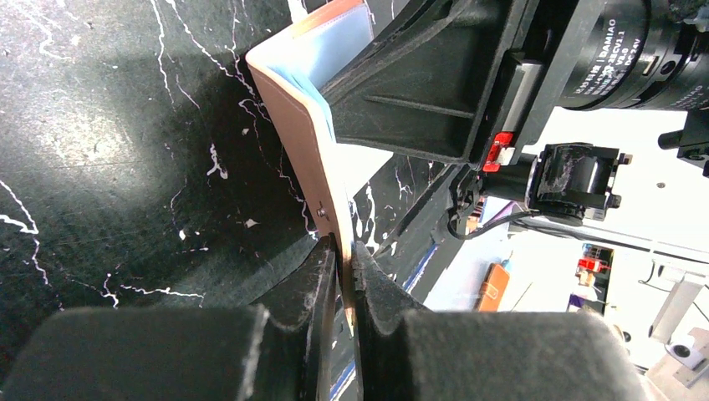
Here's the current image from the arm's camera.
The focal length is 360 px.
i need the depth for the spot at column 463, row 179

16.1 in

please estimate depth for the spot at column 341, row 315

10.5 in

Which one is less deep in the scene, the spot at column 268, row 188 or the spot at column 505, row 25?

the spot at column 505, row 25

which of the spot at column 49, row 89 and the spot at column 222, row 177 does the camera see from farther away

the spot at column 222, row 177

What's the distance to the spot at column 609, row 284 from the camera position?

113.6 in

